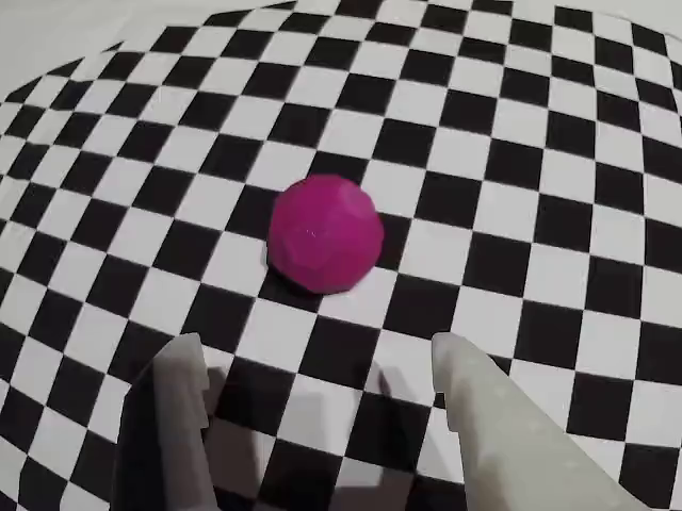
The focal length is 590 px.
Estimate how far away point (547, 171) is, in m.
0.199
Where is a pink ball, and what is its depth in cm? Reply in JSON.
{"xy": [325, 236], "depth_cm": 15.7}
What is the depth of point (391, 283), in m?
0.181
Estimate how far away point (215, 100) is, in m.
0.222
